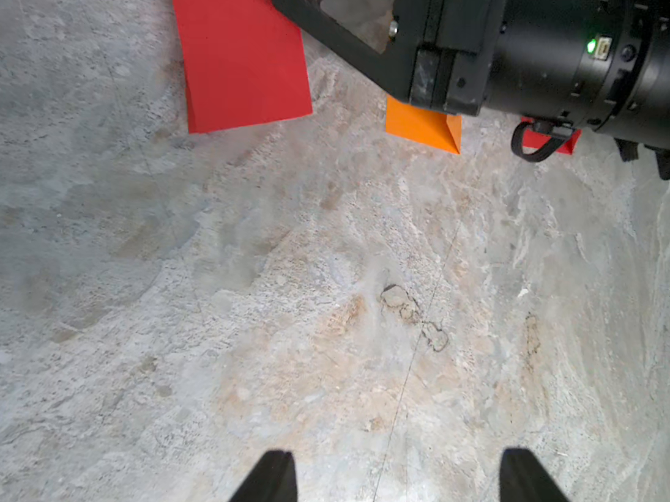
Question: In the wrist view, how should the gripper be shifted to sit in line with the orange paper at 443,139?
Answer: right: 3.2 centimeters; up: 1.5 centimeters

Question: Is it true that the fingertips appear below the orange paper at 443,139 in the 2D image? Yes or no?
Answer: yes

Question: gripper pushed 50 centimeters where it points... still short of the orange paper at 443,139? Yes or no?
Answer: no

